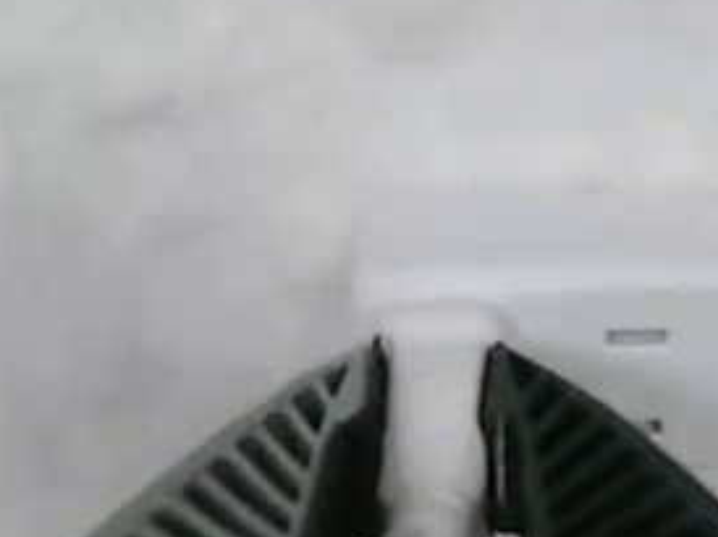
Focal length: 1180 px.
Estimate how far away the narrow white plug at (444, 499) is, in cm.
11.6
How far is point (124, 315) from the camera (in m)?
0.151
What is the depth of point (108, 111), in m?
0.139
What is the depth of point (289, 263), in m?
0.148
